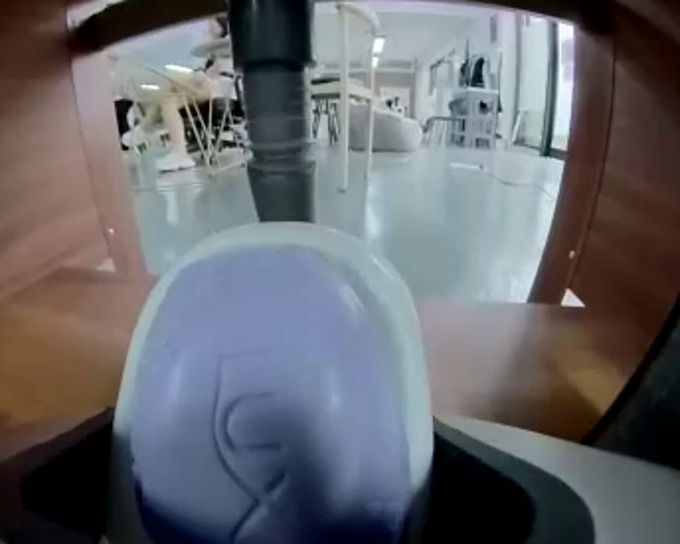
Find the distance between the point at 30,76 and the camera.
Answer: 164 mm.
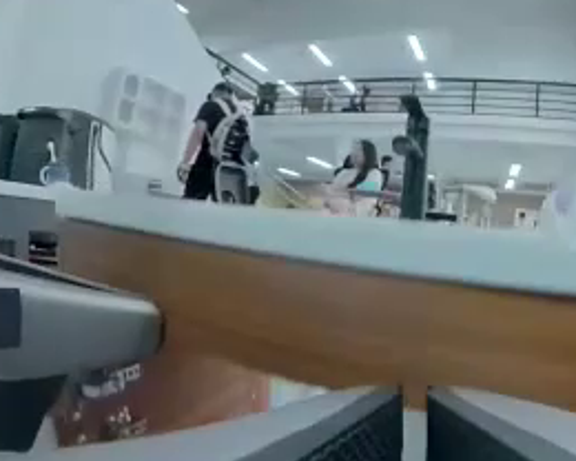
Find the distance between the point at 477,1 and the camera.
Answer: 4796 mm.
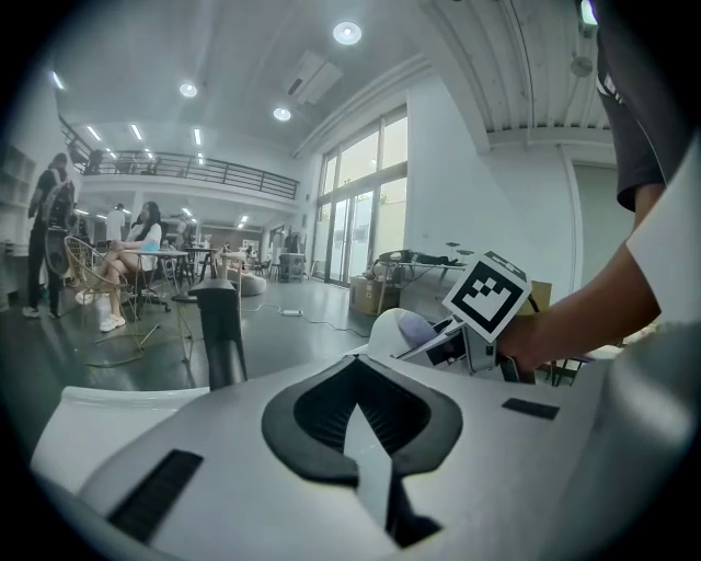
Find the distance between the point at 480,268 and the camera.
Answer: 139 mm.
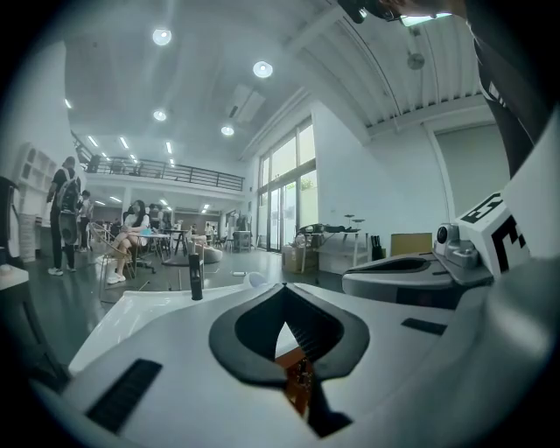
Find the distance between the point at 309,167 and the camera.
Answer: 3463 mm.
